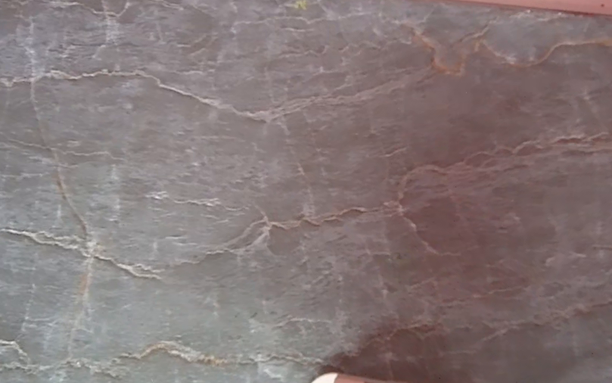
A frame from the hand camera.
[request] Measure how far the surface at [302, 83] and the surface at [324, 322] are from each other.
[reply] 94 mm
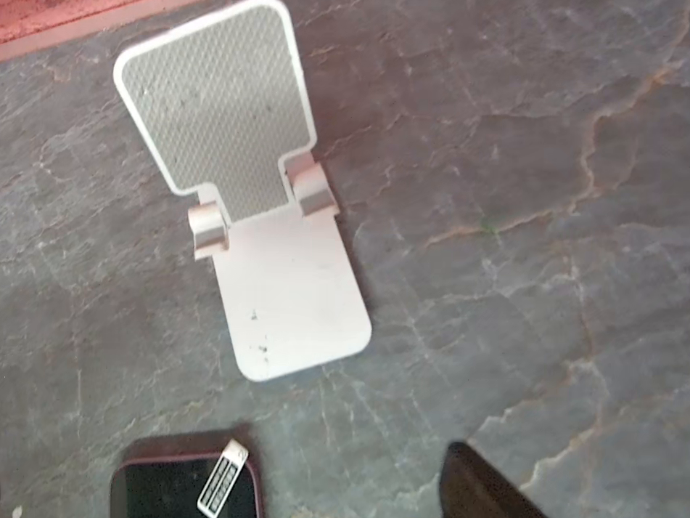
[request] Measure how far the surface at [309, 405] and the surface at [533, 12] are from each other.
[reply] 234 mm
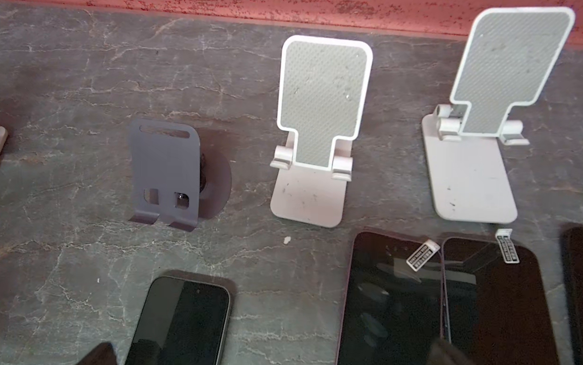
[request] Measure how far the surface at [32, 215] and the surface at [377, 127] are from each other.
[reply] 364 mm
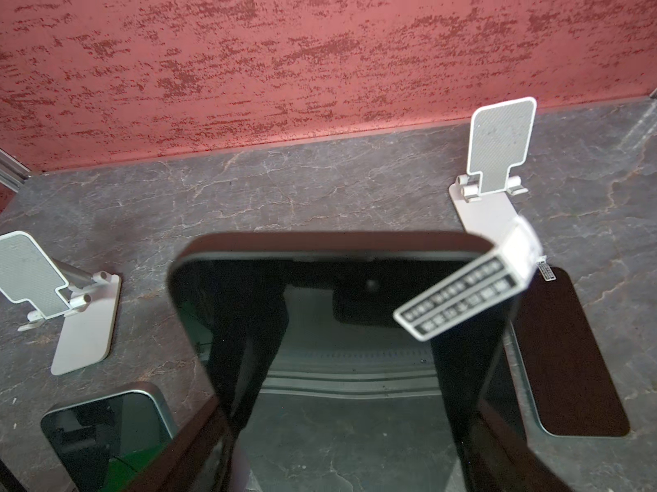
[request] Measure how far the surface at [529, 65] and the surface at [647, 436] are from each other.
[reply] 438 mm
